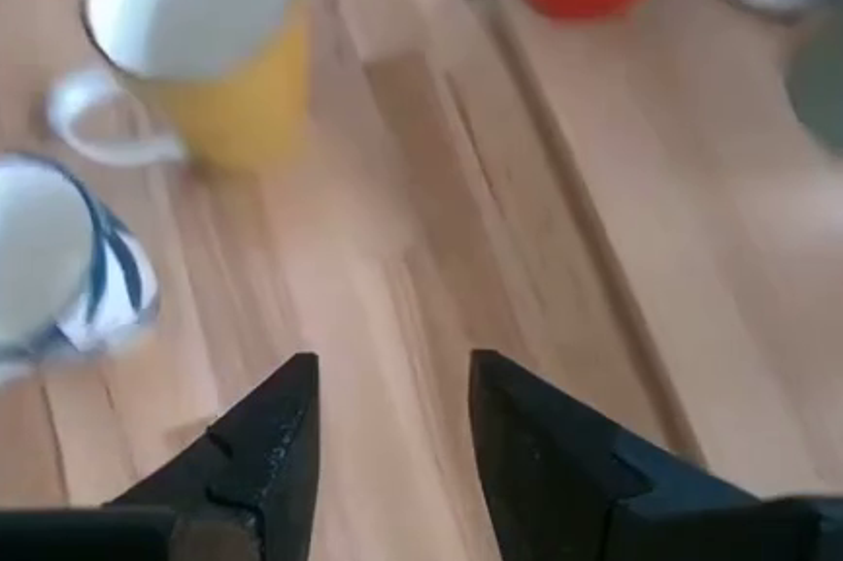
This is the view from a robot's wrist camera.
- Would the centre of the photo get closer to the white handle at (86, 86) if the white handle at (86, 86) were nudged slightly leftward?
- No.
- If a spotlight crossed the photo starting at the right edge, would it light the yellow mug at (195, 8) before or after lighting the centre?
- After.
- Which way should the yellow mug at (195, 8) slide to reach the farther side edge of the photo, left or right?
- Right.
